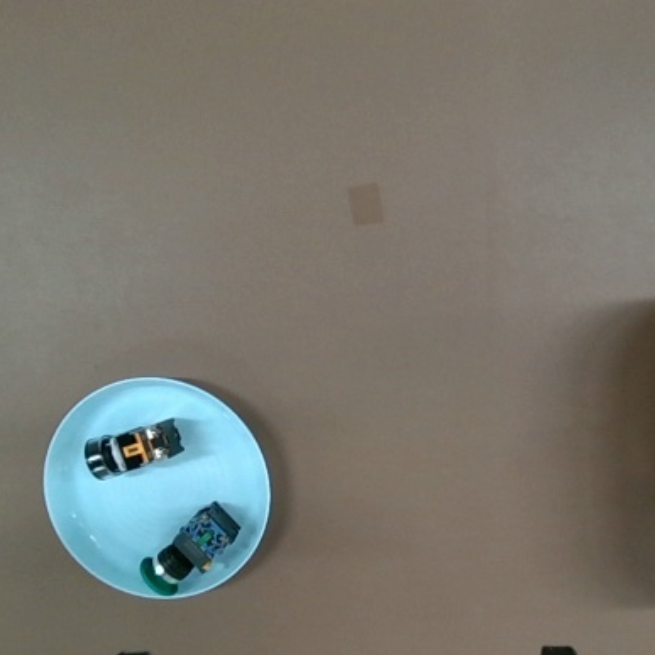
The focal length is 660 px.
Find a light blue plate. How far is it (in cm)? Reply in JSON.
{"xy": [119, 520], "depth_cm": 54.6}
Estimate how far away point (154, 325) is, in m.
0.52
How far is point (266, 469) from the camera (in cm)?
52.0
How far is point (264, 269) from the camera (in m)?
0.51
